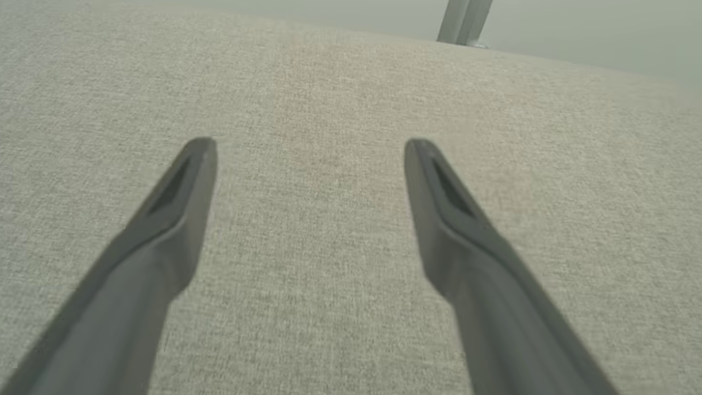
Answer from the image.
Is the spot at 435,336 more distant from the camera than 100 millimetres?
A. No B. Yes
B.

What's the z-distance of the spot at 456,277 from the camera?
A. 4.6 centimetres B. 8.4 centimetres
B.

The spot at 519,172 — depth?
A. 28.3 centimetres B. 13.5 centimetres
A.

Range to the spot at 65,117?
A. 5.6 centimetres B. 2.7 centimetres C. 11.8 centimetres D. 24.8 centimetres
D.

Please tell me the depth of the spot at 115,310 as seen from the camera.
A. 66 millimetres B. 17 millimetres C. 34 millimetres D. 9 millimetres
A.

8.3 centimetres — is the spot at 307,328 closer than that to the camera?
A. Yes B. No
B.

